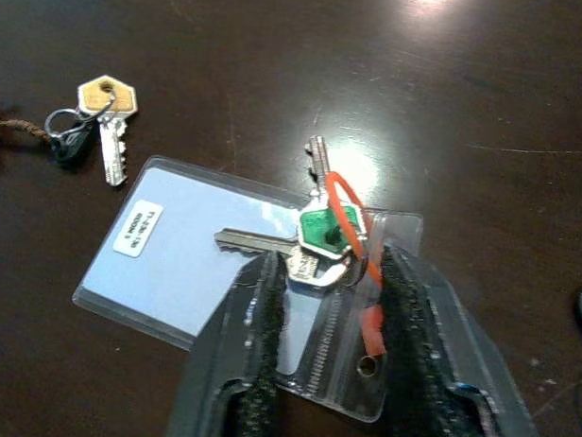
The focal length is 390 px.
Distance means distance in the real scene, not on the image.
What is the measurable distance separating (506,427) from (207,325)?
0.186ft

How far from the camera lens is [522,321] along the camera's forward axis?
0.117 meters

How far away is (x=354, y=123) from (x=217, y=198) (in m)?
0.059

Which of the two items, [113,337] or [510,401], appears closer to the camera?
[510,401]

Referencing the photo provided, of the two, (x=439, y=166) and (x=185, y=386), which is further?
(x=439, y=166)

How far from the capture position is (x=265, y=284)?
9.3 cm

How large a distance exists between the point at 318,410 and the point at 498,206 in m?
0.088

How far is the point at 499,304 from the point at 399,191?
4.8cm

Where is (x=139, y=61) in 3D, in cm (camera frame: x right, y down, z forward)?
(-6.6, -6.8, 16.7)

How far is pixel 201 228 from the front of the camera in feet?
0.447

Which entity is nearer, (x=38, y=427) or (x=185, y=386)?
(x=185, y=386)

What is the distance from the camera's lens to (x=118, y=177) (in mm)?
145

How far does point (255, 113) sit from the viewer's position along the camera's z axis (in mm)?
152

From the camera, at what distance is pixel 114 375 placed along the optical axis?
4.71 inches

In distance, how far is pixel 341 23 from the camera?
16.6cm

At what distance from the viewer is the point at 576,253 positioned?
0.405ft

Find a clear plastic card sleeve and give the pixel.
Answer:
(175, 265)

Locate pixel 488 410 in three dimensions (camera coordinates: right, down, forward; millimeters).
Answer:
(32, 31, 63)
